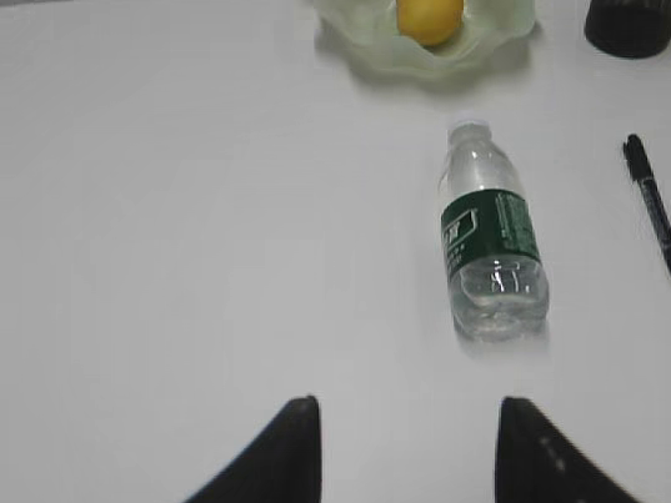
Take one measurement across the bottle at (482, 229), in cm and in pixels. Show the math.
Actual size ~ 5.5 cm
Opposite edges: (442, 235), (530, 223)
Size in pixels = sqrt((530 - 442)**2 + (235 - 223)**2) = 89 px
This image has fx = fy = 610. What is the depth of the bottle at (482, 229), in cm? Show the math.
Depth = focal length * actual size / size in pixels = 610 * 5.5 / 89 = 37.7 cm
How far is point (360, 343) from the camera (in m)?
0.391
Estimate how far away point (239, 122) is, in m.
0.513
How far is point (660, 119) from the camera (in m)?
0.516
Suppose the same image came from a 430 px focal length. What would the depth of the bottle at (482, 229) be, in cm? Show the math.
Depth = focal length * actual size / size in pixels = 430 * 5.5 / 89 = 26.6 cm
